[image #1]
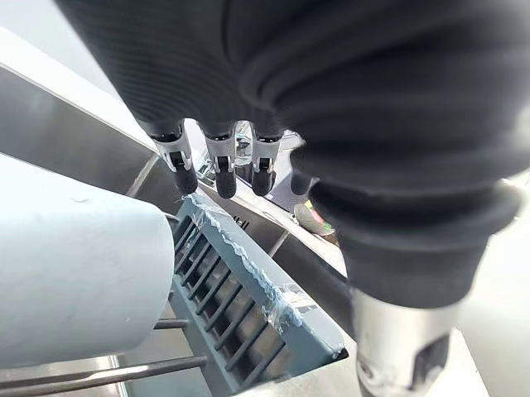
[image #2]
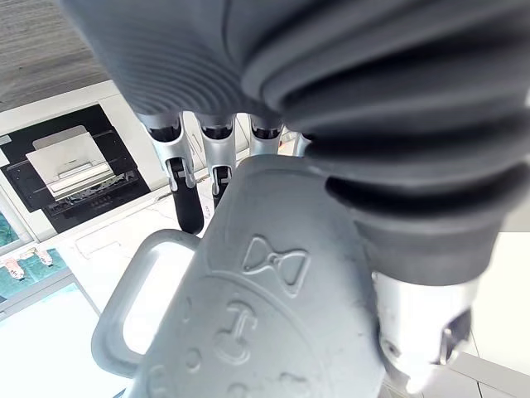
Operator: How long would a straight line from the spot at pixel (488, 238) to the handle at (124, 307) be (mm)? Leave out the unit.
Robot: 128
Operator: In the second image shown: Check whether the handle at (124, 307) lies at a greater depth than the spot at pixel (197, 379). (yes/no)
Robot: yes
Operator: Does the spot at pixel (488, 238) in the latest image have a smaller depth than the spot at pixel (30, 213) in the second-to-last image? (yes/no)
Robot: yes
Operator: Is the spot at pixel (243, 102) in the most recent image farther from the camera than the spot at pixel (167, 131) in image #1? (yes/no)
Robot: no
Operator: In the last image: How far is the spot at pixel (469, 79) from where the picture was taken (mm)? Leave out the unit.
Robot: 42
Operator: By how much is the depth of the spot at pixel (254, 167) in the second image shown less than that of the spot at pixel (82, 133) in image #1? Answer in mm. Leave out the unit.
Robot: 187
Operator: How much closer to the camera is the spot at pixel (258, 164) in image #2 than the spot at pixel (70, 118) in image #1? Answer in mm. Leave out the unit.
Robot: 176
